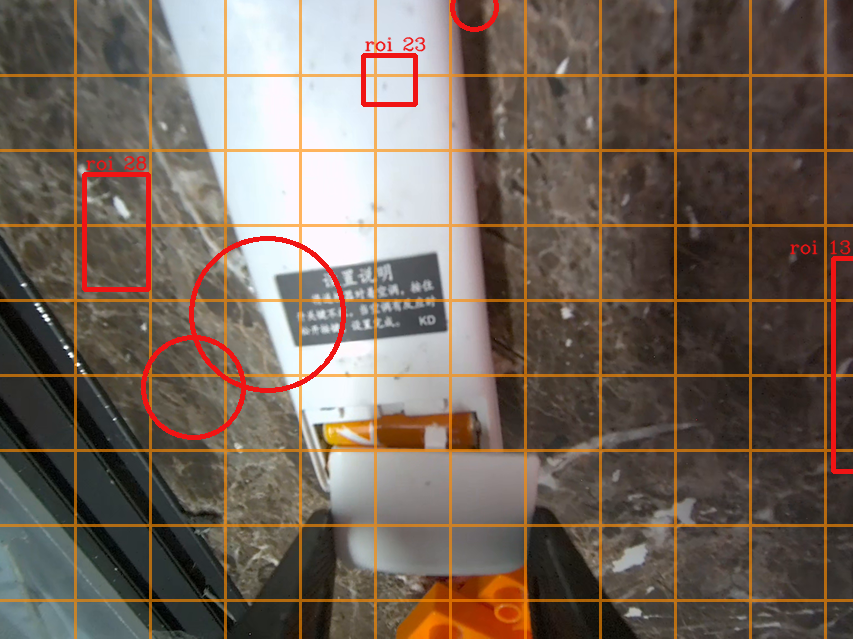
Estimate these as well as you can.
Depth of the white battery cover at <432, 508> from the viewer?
3.5 in
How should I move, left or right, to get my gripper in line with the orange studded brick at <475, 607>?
right
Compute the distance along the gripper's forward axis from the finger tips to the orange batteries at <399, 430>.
0.5 in
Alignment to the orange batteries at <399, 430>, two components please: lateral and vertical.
0.2 in to the left, then 0.8 in up
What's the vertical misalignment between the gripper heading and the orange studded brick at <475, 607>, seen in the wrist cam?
2.2 in down
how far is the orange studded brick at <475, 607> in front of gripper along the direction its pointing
0.5 in
